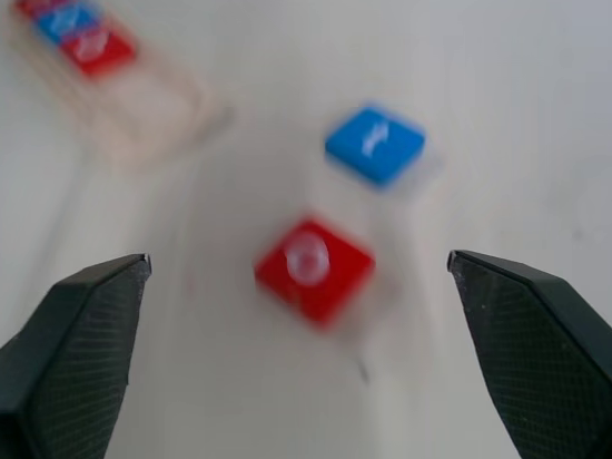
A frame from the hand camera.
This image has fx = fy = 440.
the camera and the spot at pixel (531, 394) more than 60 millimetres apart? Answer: yes
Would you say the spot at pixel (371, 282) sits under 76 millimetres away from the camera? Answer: no
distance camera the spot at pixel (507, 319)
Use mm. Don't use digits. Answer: eighty-two millimetres
